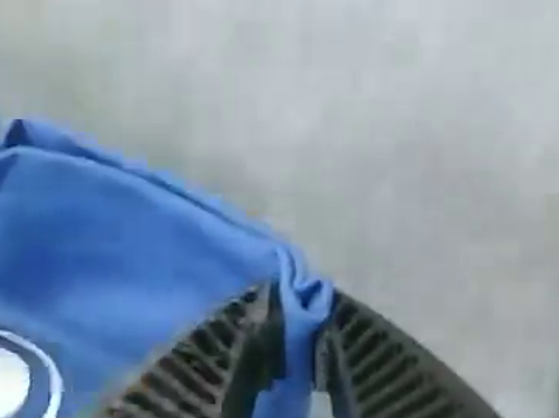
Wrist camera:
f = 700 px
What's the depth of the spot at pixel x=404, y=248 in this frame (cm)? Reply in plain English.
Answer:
Looking through the camera, the spot at pixel x=404, y=248 is about 29.9 cm away.
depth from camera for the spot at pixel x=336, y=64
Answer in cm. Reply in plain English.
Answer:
The z-distance from the camera to the spot at pixel x=336, y=64 is 30.1 cm.
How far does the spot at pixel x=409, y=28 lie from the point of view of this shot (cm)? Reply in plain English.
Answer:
The distance between the lens and the spot at pixel x=409, y=28 is 30.0 cm.
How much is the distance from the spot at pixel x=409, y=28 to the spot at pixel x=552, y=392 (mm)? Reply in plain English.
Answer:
The vector from the spot at pixel x=409, y=28 to the spot at pixel x=552, y=392 has a length of 169 mm.
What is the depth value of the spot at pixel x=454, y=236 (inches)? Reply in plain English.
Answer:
Looking through the camera, the spot at pixel x=454, y=236 is about 11.8 in away.
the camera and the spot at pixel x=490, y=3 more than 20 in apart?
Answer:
Nope.
